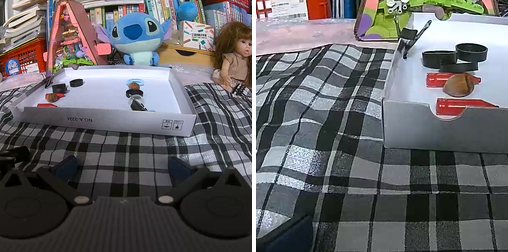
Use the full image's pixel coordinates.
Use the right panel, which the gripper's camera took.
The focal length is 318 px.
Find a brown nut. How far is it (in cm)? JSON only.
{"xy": [459, 83], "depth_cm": 25.4}
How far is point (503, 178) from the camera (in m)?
0.180
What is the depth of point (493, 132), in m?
0.187
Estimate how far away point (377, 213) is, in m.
0.158
